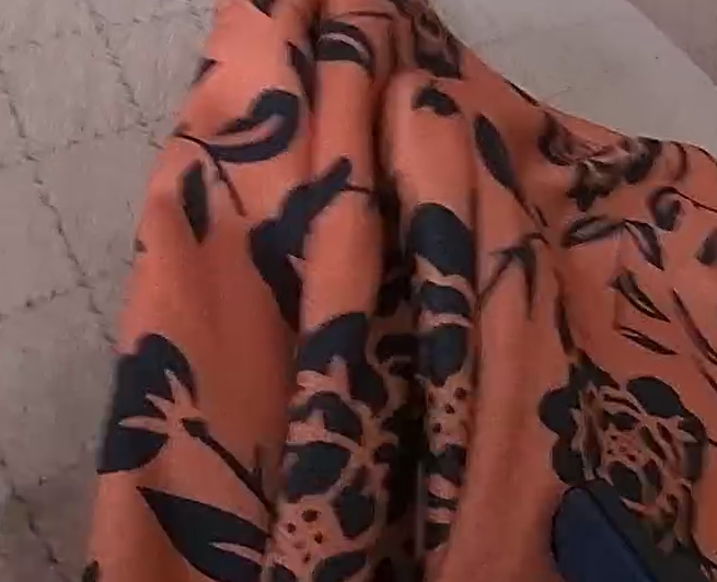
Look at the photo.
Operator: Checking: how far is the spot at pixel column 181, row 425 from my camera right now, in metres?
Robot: About 0.112 m.
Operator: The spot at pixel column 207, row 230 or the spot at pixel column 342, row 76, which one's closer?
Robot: The spot at pixel column 207, row 230.
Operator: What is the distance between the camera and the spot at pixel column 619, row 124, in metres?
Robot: About 0.350 m.
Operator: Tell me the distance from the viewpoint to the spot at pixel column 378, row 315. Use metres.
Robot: About 0.135 m.
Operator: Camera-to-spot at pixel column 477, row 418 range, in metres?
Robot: About 0.124 m.
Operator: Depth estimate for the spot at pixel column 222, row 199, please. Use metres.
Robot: About 0.139 m.
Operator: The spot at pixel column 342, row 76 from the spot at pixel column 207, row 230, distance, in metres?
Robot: About 0.053 m.
